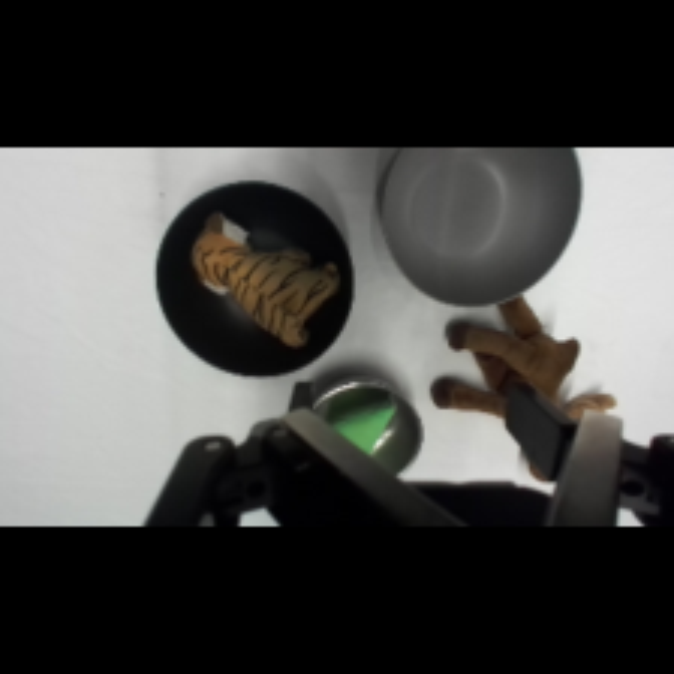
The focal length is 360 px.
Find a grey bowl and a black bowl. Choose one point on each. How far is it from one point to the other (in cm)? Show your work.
Grey bowl: at (479, 218), depth ≈ 37.4 cm
Black bowl: at (215, 335), depth ≈ 36.7 cm
Offset across the image ≈ 29.6 cm
Depth offset = 37.4 - 36.7 = 0.7 cm
Straight-line distance = √(offset across the image² + depth offset²) = √(29.6² + 0.7²) = 29.6 cm
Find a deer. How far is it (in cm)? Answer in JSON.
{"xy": [519, 362], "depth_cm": 36.7}
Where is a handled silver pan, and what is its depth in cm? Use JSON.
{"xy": [362, 422], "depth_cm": 35.9}
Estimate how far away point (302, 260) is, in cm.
35.3
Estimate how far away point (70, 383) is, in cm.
41.5
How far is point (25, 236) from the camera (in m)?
0.36
